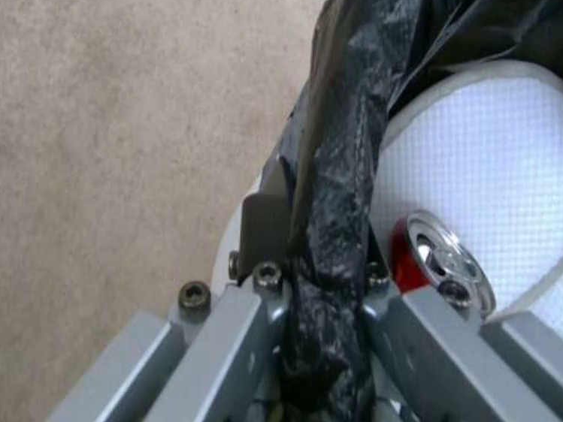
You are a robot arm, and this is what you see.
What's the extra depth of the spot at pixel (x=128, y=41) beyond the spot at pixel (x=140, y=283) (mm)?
Approx. 80mm

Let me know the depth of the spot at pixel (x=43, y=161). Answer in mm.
Approx. 391mm

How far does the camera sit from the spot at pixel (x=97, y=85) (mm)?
Approx. 446mm

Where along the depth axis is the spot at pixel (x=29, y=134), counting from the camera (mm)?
Approx. 390mm

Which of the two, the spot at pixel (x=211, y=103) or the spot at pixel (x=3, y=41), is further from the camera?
The spot at pixel (x=211, y=103)

